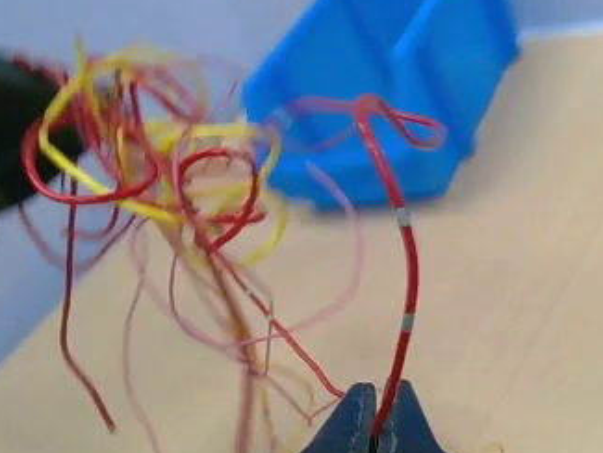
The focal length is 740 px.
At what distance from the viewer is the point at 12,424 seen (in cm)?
62.8

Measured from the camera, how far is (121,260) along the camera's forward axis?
76.3 cm

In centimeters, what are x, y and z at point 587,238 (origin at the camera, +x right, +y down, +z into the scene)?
(17.5, 0.7, 43.3)

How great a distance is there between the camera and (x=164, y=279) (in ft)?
2.240

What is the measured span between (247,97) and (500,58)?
22.1 centimetres

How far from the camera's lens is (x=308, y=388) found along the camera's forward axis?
463mm

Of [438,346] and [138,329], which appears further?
[138,329]

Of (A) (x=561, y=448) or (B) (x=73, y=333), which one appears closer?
(A) (x=561, y=448)

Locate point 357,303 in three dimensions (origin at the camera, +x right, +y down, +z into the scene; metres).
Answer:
(0.039, 0.053, 0.505)

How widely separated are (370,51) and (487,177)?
23.6 cm

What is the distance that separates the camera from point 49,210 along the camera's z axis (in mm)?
797

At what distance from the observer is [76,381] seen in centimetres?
62.4

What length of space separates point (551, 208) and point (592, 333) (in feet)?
0.392

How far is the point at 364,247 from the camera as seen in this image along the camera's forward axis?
0.551m

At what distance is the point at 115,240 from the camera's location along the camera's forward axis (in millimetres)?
806

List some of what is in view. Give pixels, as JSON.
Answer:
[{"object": "single red wire", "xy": [410, 279]}]

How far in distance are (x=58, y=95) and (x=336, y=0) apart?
409 millimetres

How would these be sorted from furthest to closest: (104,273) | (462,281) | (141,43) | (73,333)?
(141,43) > (104,273) > (73,333) > (462,281)
